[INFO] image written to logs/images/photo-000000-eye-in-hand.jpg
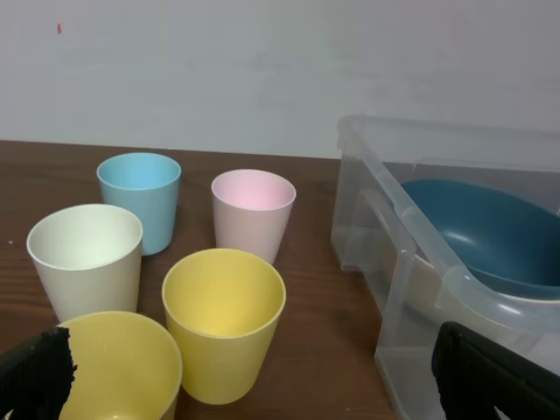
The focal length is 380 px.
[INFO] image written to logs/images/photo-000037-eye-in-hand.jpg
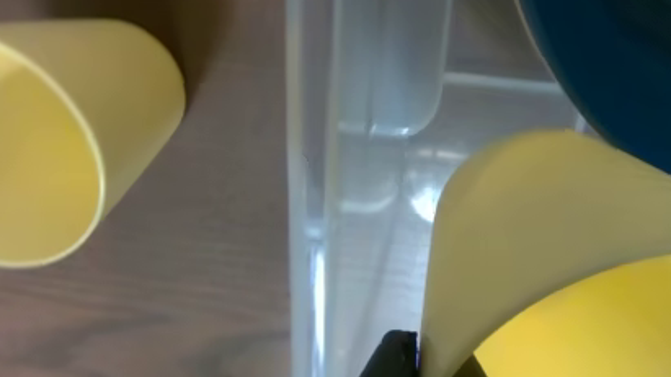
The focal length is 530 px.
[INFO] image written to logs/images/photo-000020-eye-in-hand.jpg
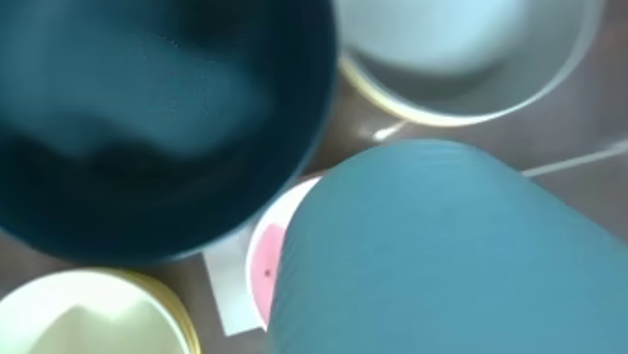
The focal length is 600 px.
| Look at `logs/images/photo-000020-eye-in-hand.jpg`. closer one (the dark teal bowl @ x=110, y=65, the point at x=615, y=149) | The dark teal bowl @ x=110, y=65. |
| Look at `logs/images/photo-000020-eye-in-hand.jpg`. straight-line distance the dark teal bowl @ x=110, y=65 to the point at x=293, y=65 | 9.0 cm. |
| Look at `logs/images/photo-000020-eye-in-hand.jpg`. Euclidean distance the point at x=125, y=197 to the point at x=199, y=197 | 3.6 cm. |
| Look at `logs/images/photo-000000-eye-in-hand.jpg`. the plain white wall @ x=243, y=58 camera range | 53.0 cm. |
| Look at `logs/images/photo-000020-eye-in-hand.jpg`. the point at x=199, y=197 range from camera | 27.7 cm. |
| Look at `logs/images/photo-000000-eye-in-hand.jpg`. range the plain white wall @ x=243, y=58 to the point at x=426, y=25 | 25.6 cm. |
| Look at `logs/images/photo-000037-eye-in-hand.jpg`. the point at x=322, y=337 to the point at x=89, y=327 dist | 13.2 cm. |
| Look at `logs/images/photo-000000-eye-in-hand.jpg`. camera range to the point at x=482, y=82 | 59.1 cm. |
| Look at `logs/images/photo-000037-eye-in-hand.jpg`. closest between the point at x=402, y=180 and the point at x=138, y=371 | The point at x=402, y=180. |
